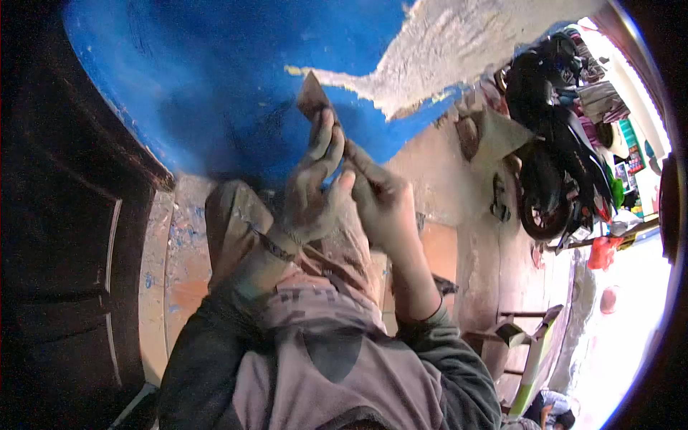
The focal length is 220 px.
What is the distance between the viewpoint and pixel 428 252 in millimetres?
898

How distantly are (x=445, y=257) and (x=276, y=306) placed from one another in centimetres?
83.4

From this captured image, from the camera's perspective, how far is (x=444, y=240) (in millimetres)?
936

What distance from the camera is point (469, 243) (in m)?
1.010

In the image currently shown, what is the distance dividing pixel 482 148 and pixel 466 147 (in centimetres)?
16.7

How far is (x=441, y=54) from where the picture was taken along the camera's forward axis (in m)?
0.177

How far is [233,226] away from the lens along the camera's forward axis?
437 millimetres

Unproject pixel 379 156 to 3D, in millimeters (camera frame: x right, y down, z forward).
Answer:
(80, -103, 431)

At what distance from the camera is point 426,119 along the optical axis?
0.299 m

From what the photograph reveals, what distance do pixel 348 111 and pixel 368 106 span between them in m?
0.031

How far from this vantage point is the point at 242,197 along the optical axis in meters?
0.494

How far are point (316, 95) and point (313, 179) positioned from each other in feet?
0.361

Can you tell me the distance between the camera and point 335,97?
0.909ft

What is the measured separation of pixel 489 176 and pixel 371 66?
4.141ft

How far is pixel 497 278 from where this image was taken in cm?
109.2

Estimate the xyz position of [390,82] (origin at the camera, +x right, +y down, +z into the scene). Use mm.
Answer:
(64, -157, 240)

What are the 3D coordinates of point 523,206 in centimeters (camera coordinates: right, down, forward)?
(137.8, -0.9, 122.8)
